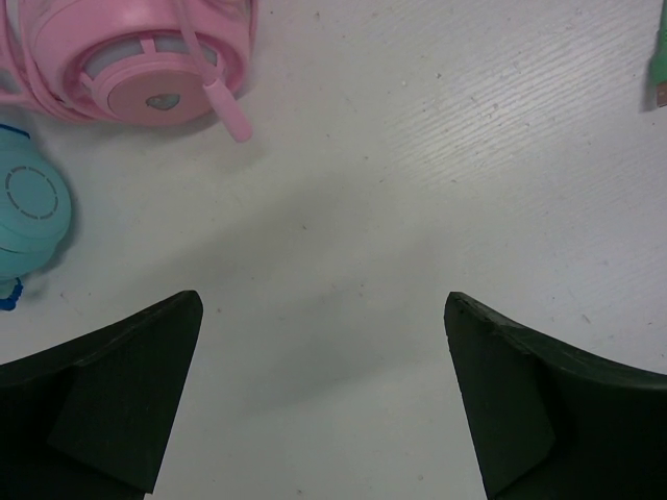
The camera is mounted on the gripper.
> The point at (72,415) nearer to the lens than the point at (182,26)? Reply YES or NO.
YES.
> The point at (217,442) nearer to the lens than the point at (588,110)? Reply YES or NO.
NO.
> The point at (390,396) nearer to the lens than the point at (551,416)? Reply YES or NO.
NO.
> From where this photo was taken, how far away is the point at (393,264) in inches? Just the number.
10.5
